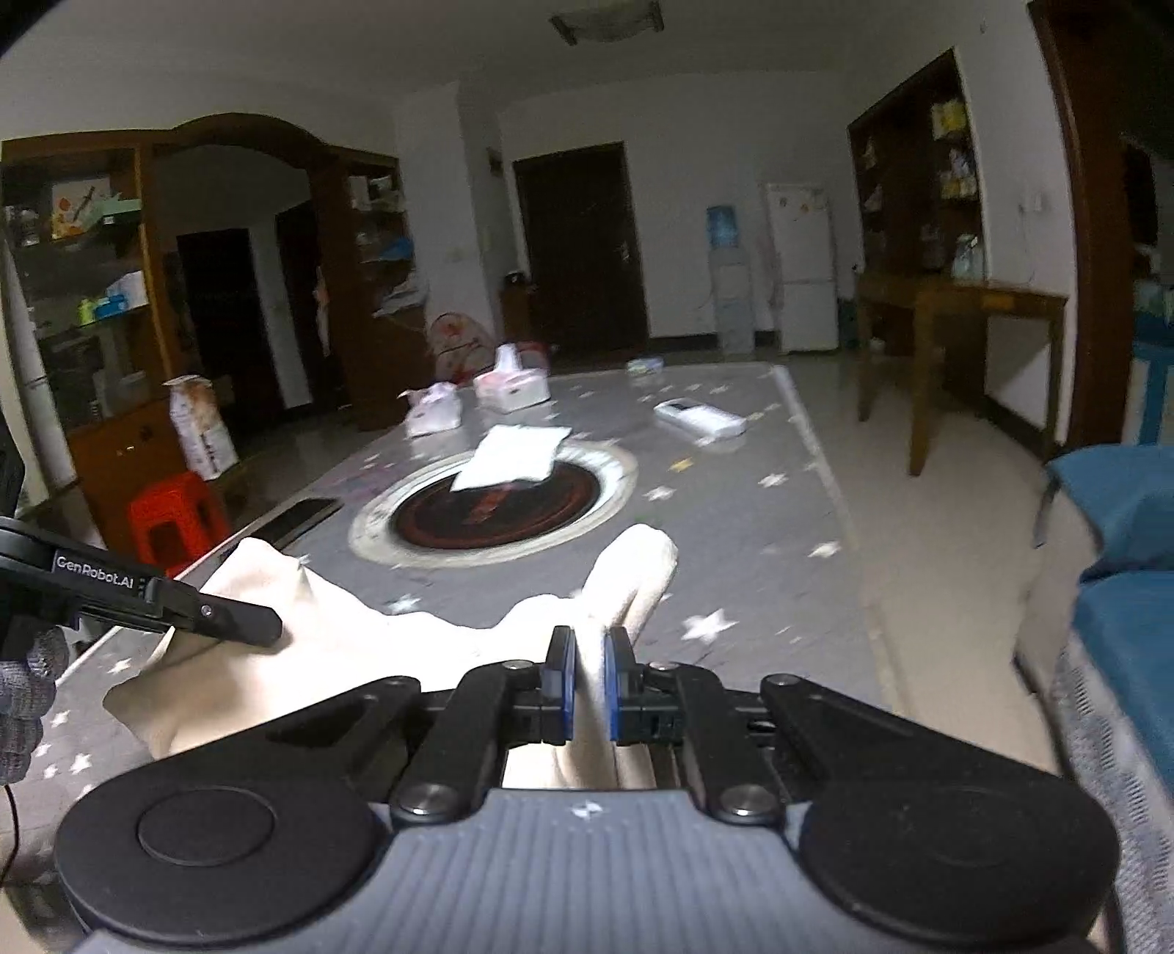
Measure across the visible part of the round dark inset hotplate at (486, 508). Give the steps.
Real size ≈ 23.0 cm
Edges: (388, 522), (599, 494)
Size in the image = √((599 − 388)² + (522 − 494)²) = 213 px
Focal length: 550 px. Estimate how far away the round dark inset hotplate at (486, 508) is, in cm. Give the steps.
Distance = focal length × real size / size in the image = 550 × 23.0 / 213 = 59.4 cm
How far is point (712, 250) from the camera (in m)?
4.319
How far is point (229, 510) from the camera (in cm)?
204.9
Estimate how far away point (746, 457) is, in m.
0.581
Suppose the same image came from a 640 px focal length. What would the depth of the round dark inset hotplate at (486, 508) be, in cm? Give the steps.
Distance = focal length × real size / size in the image = 640 × 23.0 / 213 = 69.1 cm
